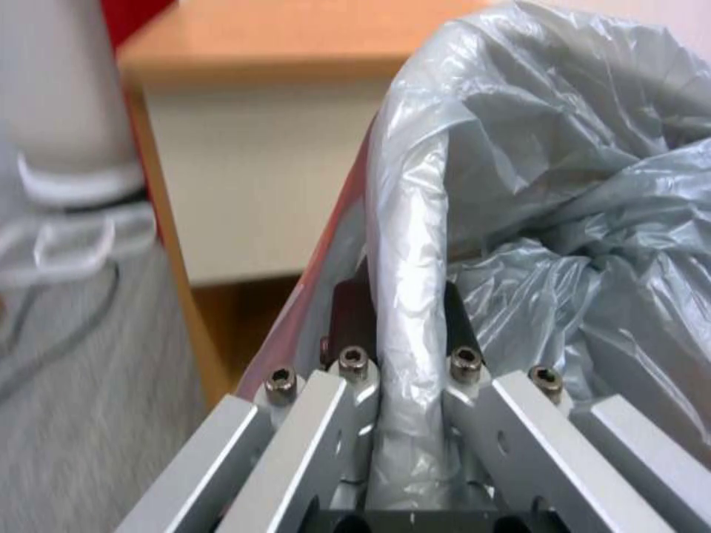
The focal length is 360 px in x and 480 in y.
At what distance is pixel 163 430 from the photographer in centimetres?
57.4

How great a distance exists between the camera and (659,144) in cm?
13.8

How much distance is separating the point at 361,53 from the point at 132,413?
574 millimetres

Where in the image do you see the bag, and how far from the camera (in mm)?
(556,184), 153 mm

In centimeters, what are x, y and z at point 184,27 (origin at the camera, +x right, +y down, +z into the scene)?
(-15.9, -16.6, 33.3)

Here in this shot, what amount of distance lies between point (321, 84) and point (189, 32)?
0.437ft

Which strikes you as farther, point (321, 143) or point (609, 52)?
point (321, 143)

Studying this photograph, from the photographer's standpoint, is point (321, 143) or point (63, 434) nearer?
point (321, 143)

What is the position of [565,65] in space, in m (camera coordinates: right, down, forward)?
(0.068, -0.049, 0.116)

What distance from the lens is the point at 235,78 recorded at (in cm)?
27.2

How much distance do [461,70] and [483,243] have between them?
0.083m

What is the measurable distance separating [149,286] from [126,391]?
0.712 feet

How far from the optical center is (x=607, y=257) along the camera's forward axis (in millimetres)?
166

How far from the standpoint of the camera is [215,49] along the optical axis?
0.277 meters

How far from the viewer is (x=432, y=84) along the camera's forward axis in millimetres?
101

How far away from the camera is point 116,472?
1.736 feet

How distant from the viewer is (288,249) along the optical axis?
14.22 inches

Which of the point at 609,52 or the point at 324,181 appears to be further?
the point at 324,181
